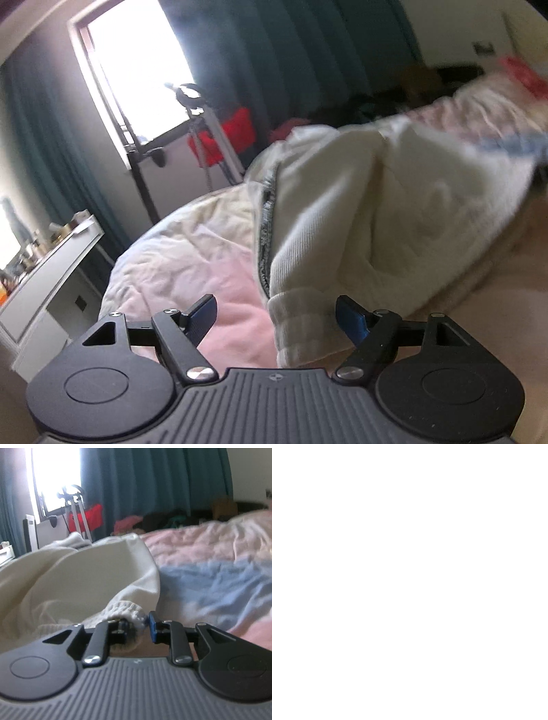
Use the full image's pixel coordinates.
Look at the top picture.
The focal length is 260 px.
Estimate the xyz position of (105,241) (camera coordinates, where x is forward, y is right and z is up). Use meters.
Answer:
(1.604, -1.277, -0.045)

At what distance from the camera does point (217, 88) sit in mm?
1378

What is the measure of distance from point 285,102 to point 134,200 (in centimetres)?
126.5

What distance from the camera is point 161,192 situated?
1.673 meters

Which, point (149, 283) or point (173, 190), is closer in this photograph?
point (149, 283)

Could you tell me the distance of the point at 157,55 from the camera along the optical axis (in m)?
1.320

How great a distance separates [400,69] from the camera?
1.552 meters

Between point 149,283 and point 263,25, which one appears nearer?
point 149,283

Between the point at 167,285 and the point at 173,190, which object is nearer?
the point at 167,285

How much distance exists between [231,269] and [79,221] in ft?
5.471

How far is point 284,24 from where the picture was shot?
1289mm

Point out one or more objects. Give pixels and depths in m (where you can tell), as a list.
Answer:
- stand (139, 180): 0.902 m
- white dresser (45, 273)
- cream zip-up sweatshirt (359, 211)
- ribbed cuff (302, 328)

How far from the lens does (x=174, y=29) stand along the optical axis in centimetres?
114.6

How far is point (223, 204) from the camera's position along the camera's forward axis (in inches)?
20.48

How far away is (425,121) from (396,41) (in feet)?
5.615

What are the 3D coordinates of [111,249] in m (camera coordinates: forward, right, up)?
(1.643, -1.238, -0.101)

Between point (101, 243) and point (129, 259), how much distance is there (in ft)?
4.956

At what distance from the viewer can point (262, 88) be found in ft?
4.754
